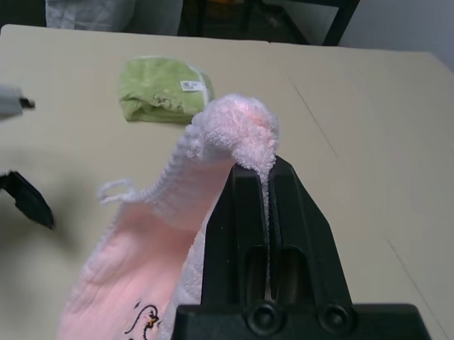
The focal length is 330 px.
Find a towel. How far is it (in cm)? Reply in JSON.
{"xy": [161, 89], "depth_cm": 51.0}
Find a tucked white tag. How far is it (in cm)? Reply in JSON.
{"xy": [187, 86], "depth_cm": 53.2}
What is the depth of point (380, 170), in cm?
56.3
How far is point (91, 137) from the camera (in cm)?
46.4
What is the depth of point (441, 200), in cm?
54.7
